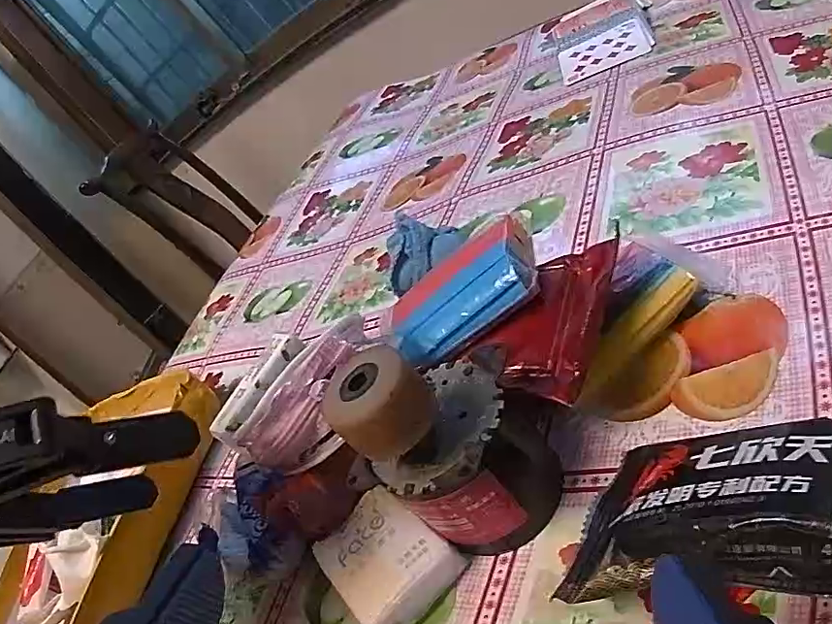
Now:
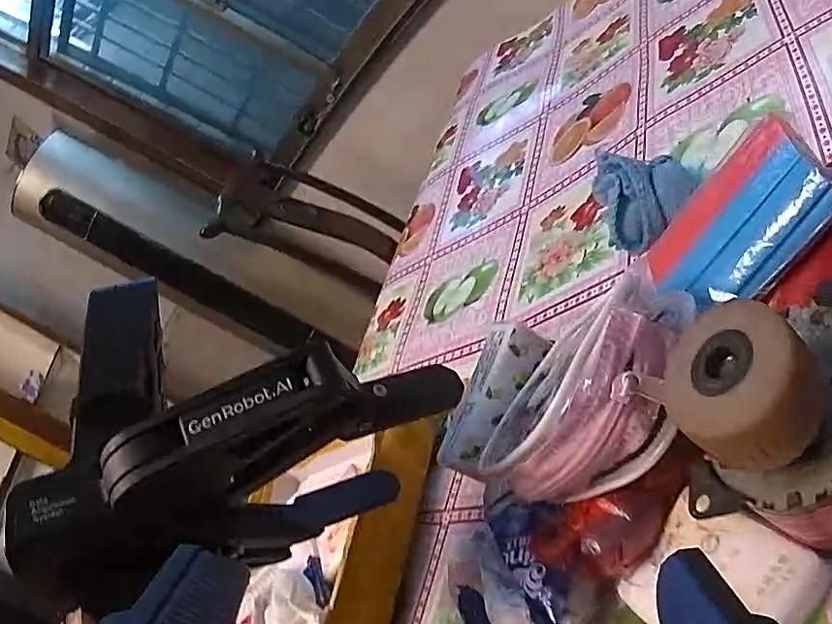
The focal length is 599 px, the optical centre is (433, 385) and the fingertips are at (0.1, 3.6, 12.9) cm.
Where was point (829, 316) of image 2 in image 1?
[476, 372]
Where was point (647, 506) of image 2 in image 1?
[340, 486]
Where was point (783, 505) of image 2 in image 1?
[402, 492]
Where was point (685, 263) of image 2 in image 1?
[413, 315]
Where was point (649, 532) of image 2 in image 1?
[340, 506]
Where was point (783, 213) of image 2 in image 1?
[483, 293]
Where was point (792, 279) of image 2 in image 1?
[482, 342]
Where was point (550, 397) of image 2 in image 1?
[274, 390]
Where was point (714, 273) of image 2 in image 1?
[428, 326]
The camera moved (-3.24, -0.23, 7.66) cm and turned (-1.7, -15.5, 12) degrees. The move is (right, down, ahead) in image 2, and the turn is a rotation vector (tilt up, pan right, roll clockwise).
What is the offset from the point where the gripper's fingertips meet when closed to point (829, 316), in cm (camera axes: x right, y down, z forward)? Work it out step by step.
In image 1: (476, 372)
Lens distortion: too large to triangulate
Depth ≈ 13.2 cm
Right of the camera ≈ 10.4 cm
Down from the camera ≈ -1.8 cm
From the fingertips = (right, down, depth) − fingertips = (10.4, -1.8, 13.2) − (0.1, 3.6, 12.9) = (10.3, -5.4, 0.3) cm
Between the fingers? no
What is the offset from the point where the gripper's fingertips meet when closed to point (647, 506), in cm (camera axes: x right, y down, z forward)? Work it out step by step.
In image 1: (340, 486)
Lens distortion: too large to triangulate
Depth ≈ 18.7 cm
Right of the camera ≈ 7.1 cm
Down from the camera ≈ 4.0 cm
From the fingertips = (right, down, depth) − fingertips = (7.1, 4.0, 18.7) − (0.1, 3.6, 12.9) = (7.0, 0.4, 5.8) cm
Between the fingers? no
